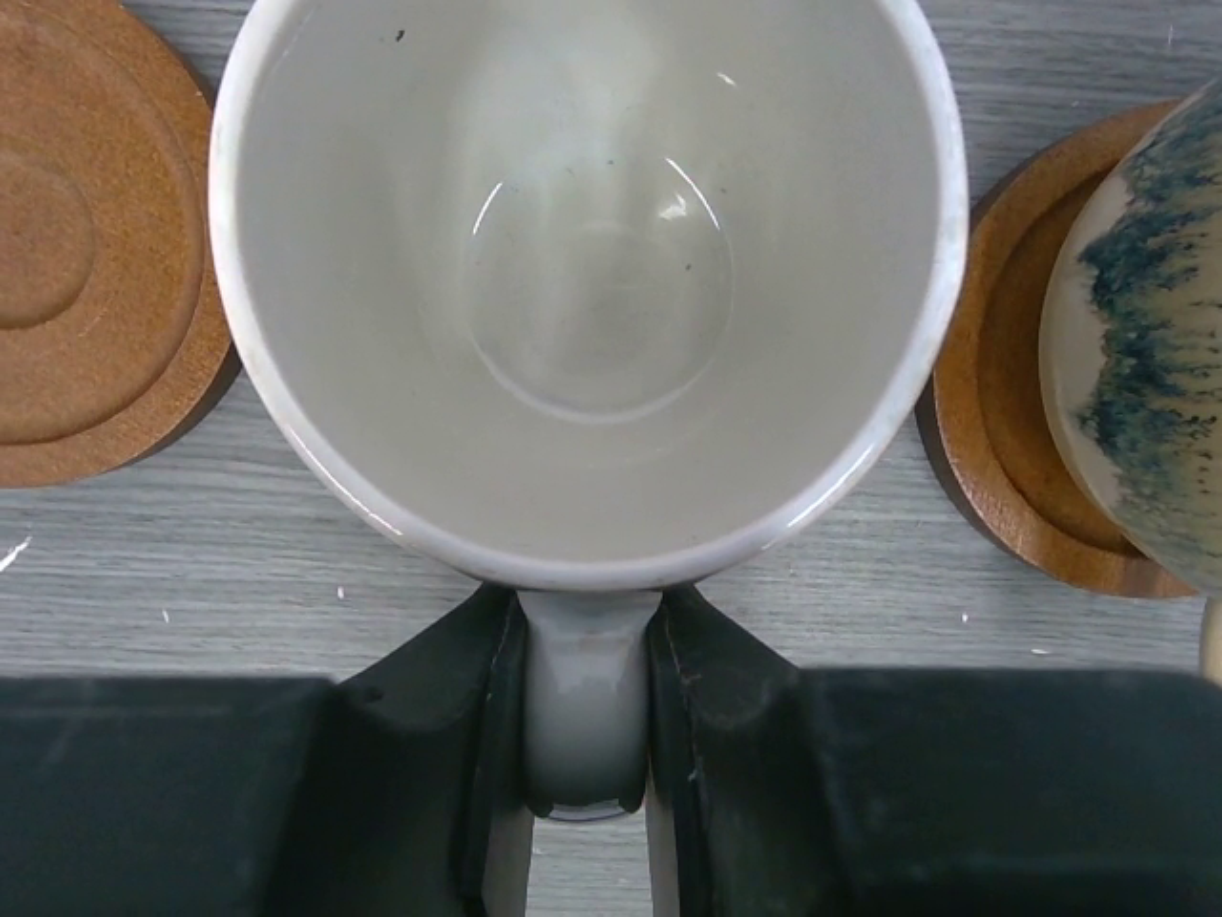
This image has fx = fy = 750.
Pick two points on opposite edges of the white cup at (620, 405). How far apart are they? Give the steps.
Real size ≈ 7.1 cm
Endpoints: (268, 405), (909, 405)
Size in pixels = 909 − 268 = 641 px
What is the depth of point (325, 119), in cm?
9.4
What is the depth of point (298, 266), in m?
0.09
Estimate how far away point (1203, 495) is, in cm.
10.7
